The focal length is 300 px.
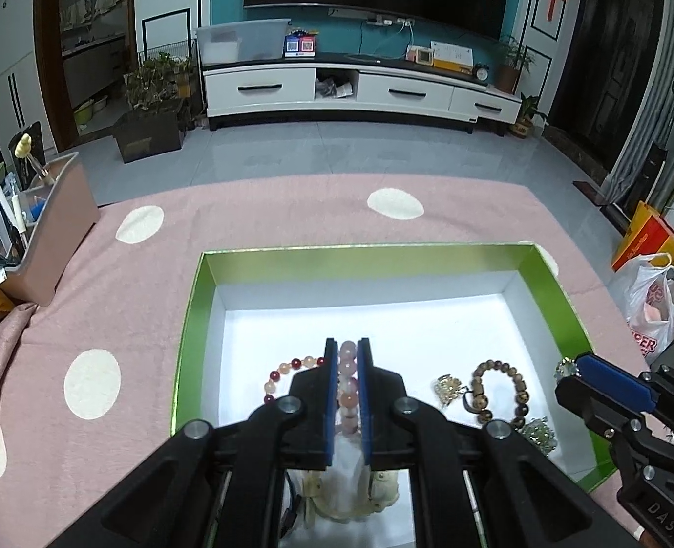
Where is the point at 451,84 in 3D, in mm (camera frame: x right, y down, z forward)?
(689, -1152, 1463)

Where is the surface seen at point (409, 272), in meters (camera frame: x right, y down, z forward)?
(0.057, -0.002, 0.233)

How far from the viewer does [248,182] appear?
1.206 ft

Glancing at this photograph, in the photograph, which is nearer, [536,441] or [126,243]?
[536,441]

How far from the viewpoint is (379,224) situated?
34.0 centimetres

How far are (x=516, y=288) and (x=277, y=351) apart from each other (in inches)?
9.00

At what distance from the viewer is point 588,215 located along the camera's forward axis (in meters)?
1.287

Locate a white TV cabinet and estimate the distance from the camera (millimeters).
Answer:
[346,92], 1506 millimeters

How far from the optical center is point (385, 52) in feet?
5.038

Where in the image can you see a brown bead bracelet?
[502, 390]

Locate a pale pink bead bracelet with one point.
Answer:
(348, 390)

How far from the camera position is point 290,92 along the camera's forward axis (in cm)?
139.8

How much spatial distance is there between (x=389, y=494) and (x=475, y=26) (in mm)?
2303

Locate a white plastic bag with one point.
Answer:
[653, 312]

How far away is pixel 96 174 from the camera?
121.3 centimetres

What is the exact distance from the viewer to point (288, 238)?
31.5 cm

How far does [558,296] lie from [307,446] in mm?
232

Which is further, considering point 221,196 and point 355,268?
point 221,196

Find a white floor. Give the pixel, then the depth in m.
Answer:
[280,331], 0.239 m

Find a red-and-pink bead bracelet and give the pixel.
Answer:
(292, 366)

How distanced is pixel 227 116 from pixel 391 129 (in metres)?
0.965

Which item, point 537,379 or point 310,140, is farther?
point 310,140

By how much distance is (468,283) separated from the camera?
255 mm
